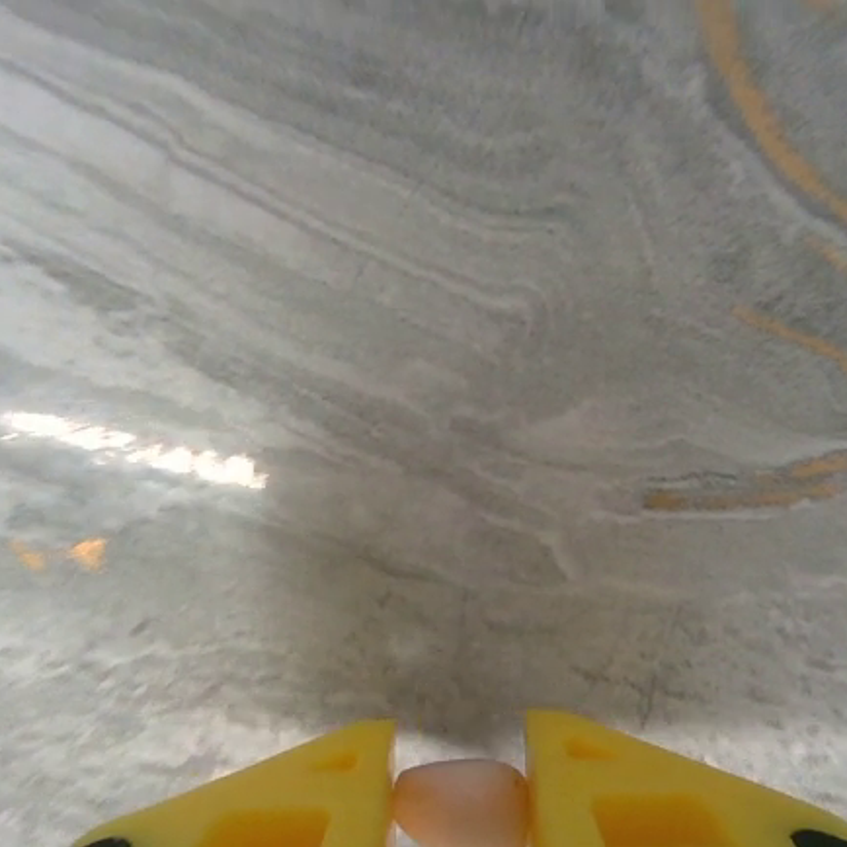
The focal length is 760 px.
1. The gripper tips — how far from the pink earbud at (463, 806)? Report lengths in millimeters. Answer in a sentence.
Measured from the fingertips, the pink earbud at (463, 806) is 6 mm away.
